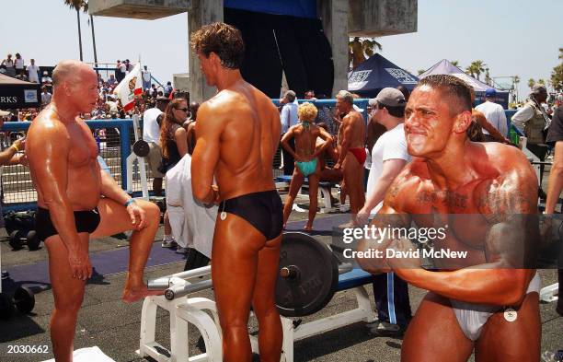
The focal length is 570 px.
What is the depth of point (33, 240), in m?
7.512
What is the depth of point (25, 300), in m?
4.980
